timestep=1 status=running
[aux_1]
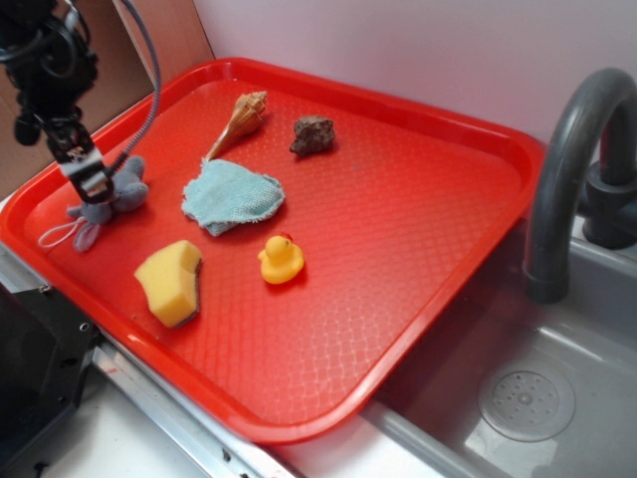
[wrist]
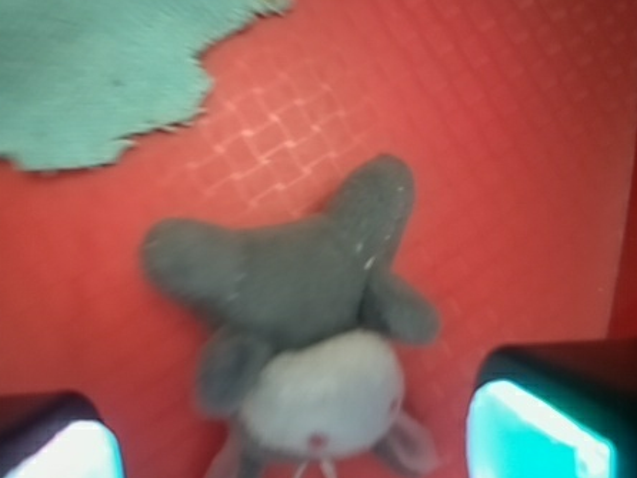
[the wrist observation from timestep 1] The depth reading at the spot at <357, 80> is 13.1 cm.
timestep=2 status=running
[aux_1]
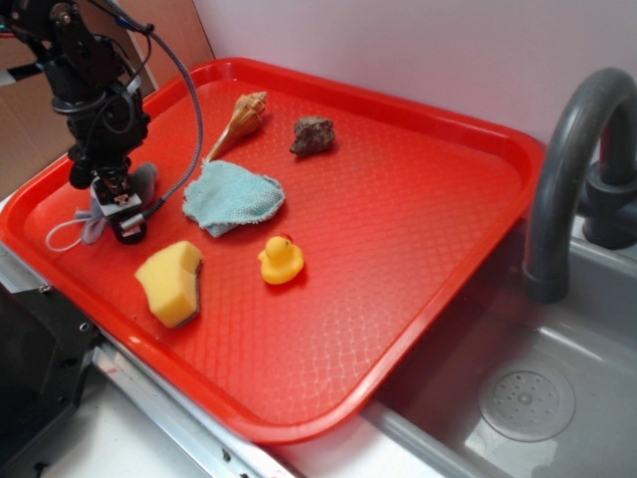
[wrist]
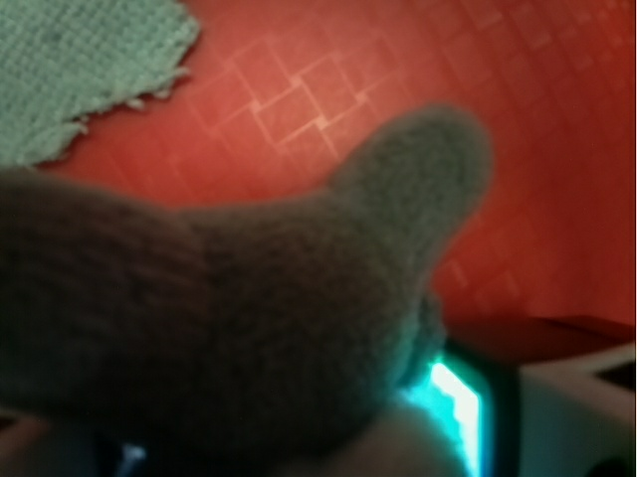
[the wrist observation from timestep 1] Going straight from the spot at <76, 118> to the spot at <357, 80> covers 7.6 cm.
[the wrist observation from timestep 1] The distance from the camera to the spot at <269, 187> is 12.6 cm.
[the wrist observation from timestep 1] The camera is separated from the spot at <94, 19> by 11.4 cm.
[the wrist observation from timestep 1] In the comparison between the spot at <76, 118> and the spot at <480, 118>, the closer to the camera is the spot at <76, 118>.
